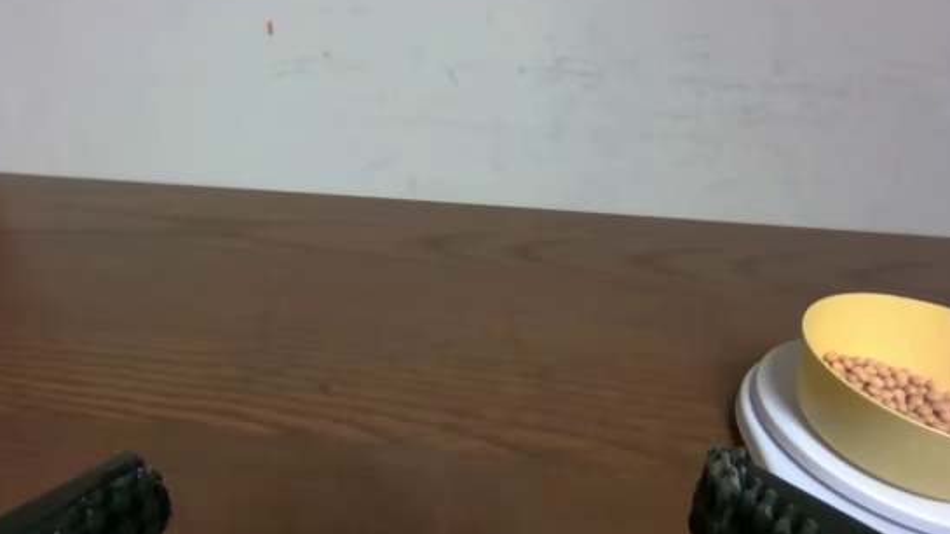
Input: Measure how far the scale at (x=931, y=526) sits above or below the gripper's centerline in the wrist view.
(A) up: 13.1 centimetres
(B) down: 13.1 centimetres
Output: B
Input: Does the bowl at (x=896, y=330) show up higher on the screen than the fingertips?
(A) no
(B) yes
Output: B
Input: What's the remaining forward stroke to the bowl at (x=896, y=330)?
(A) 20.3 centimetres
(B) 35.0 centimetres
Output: A
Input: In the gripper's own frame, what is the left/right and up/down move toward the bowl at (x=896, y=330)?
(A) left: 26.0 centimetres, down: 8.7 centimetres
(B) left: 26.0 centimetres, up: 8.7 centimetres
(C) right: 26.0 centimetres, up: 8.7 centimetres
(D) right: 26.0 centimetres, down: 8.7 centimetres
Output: D
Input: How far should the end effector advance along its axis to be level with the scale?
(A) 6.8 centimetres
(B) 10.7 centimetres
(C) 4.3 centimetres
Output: B
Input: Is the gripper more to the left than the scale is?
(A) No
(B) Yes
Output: B
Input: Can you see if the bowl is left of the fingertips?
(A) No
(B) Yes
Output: A
